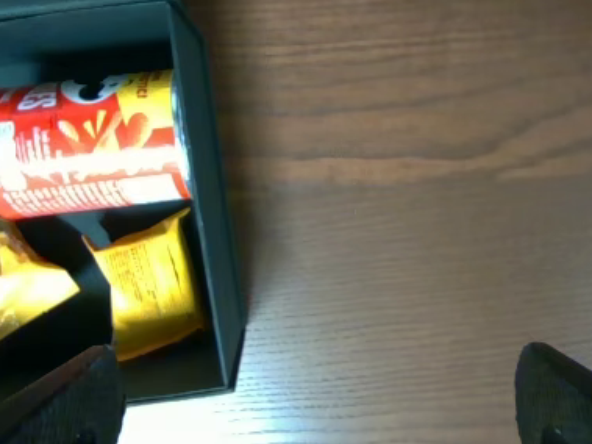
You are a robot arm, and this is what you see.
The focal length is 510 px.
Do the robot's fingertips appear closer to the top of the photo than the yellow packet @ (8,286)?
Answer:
No.
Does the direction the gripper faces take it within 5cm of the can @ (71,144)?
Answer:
No.
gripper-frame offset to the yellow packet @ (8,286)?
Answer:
The TCP reaches the yellow packet @ (8,286) after a tool-frame translation of 0.155m to the left, 0.077m down and 0.142m forward.
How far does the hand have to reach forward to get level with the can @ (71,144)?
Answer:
The approach-axis offset between the TCP and the can @ (71,144) is 0.130m.
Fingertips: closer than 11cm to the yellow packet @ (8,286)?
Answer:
No.
